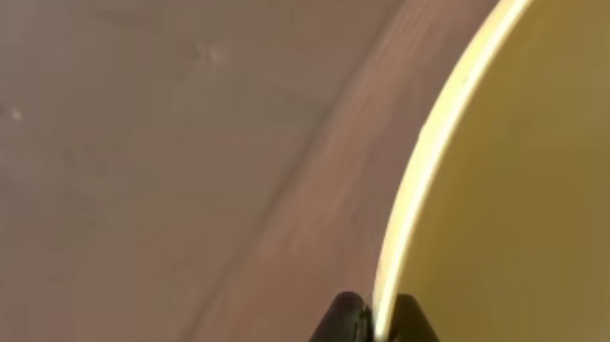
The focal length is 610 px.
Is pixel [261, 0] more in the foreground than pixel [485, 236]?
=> No.
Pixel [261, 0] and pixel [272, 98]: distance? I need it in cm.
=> The distance is about 8.8cm.
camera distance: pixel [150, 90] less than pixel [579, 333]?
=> No.
